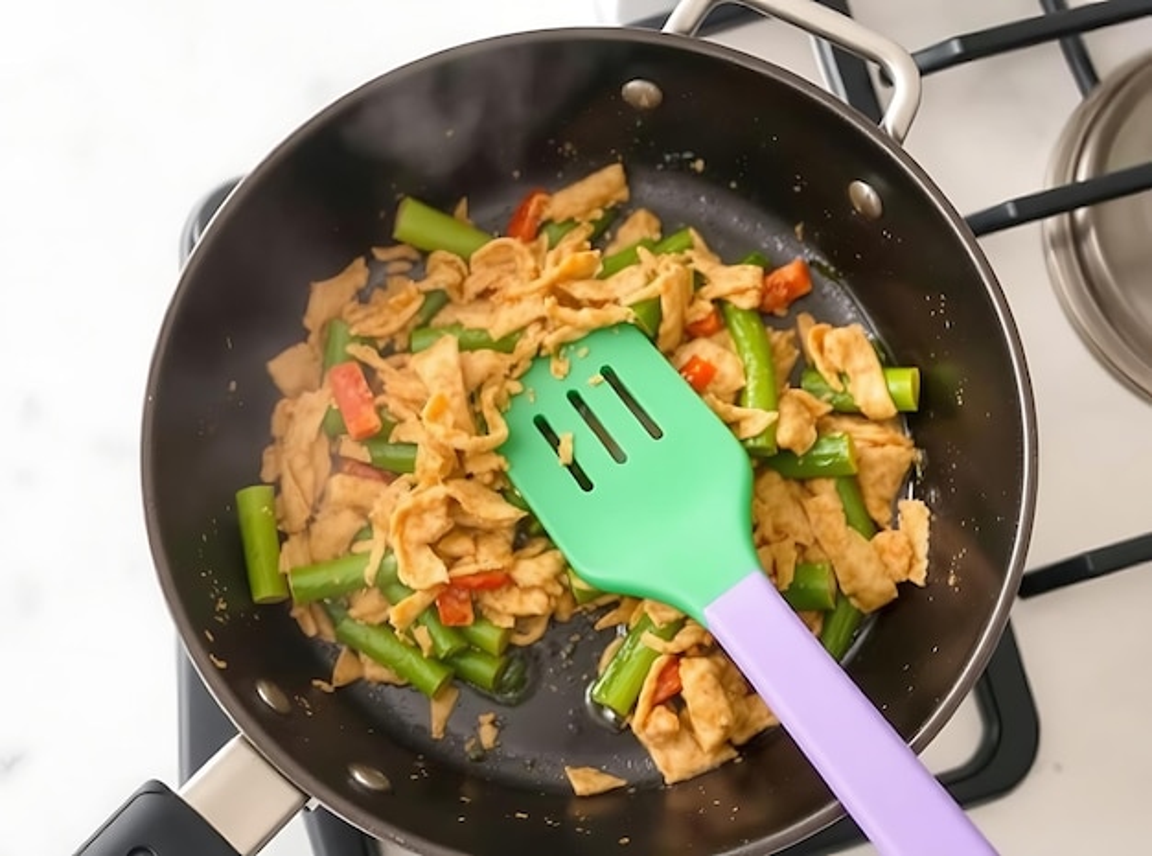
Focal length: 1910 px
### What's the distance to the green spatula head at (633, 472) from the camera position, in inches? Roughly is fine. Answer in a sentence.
The estimated depth of the green spatula head at (633, 472) from the camera is 22 in.

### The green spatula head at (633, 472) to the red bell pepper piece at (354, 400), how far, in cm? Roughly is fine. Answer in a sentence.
The segment joining the green spatula head at (633, 472) and the red bell pepper piece at (354, 400) has a length of 9 cm.

